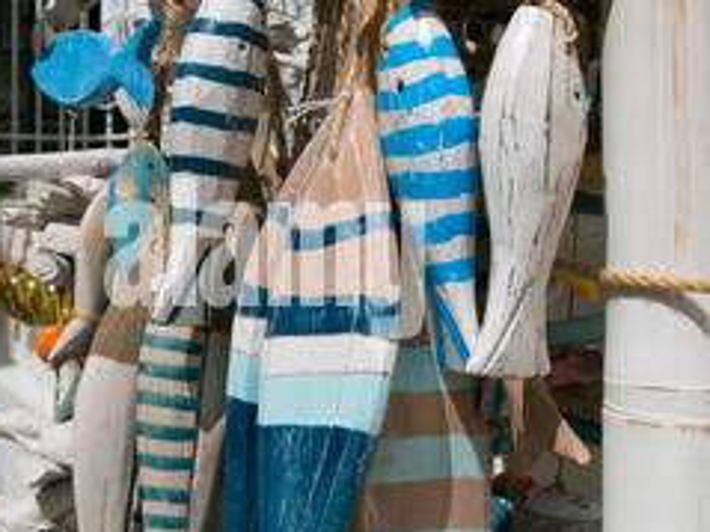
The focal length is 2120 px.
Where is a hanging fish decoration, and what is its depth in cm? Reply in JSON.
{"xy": [316, 459], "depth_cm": 124.5}
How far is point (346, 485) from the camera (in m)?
1.242
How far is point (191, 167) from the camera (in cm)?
136.1
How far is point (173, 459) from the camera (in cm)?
142.7
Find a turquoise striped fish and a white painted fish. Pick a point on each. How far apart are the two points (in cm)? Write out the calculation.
Turquoise striped fish: pixel (432, 176), depth: about 125.3 cm
White painted fish: pixel (527, 185), depth: about 121.7 cm
Offset in the image plane: about 5.2 cm
Depth offset = 125.3 - 121.7 = 3.6 cm
Total distance = sqrt(offset in the image plane^2 + depth offset^2) = sqrt(5.2^2 + 3.6^2) = 6.3 cm
